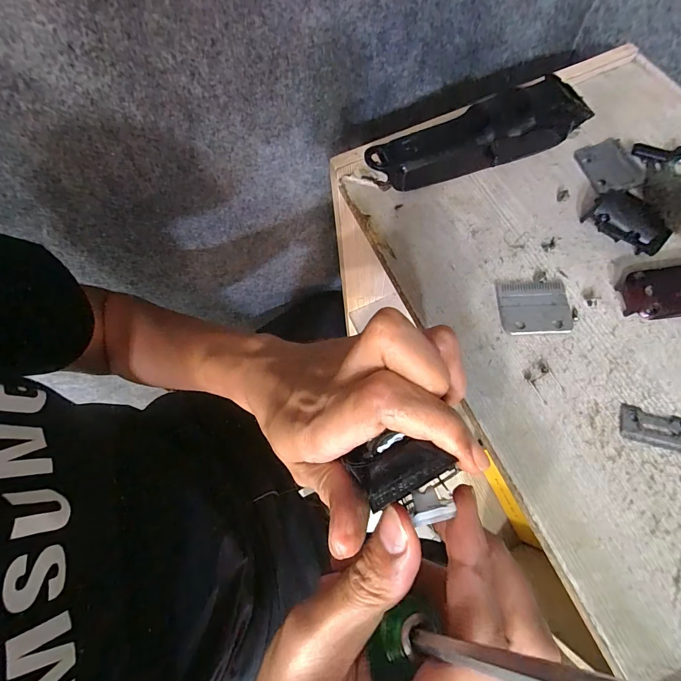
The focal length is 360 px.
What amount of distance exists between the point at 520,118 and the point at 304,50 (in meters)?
0.219

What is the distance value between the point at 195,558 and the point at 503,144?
0.453 metres

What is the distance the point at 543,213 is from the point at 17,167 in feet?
1.503

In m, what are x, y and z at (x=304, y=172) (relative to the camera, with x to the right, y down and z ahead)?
(-0.047, -0.222, 0.474)

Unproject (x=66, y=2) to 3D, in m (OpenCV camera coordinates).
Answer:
(-0.193, -0.237, 0.251)

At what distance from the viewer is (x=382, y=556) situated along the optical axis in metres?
0.137

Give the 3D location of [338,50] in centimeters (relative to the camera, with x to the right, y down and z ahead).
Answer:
(-0.2, -29.0, 35.8)

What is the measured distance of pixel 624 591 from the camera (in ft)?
0.634

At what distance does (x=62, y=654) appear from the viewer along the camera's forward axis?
0.656ft

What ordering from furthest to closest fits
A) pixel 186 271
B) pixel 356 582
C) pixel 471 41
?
pixel 186 271
pixel 471 41
pixel 356 582

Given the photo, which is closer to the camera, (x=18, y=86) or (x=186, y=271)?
(x=18, y=86)

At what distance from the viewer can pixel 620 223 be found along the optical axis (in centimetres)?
25.5

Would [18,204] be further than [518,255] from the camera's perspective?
Yes

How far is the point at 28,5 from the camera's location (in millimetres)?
245

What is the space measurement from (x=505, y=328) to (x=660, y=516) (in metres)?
0.136

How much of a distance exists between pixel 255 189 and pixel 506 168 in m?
0.305

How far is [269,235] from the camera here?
21.85 inches

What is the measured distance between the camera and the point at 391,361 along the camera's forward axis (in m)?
0.136

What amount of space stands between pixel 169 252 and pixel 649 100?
540 mm

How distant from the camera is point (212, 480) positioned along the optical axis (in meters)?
0.406

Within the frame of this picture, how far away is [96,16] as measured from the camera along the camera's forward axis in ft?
0.868

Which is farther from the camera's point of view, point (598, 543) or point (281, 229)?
point (281, 229)

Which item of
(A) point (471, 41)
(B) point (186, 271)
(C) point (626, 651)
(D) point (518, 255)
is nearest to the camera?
(C) point (626, 651)
